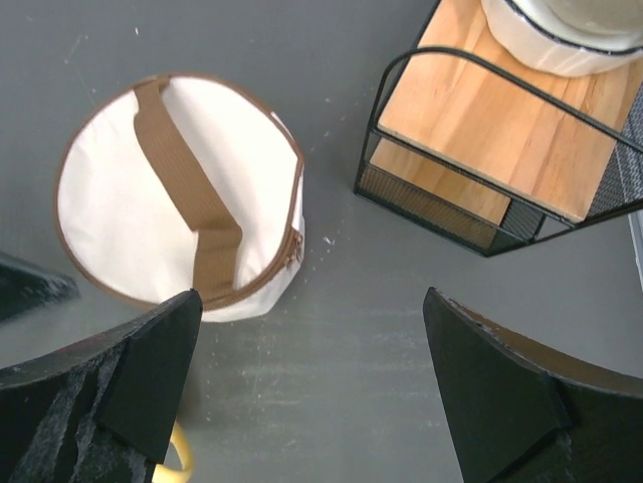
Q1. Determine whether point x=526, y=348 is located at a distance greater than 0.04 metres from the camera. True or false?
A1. True

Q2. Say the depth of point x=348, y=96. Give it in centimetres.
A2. Roughly 45.4 centimetres from the viewpoint.

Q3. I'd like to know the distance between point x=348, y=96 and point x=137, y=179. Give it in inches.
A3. Approximately 11.0 inches.

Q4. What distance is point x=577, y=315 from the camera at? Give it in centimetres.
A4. It's about 40.7 centimetres away.

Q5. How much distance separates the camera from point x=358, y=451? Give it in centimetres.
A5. Estimated at 39.0 centimetres.

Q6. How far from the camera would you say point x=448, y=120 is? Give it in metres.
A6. I'd estimate 0.268 metres.

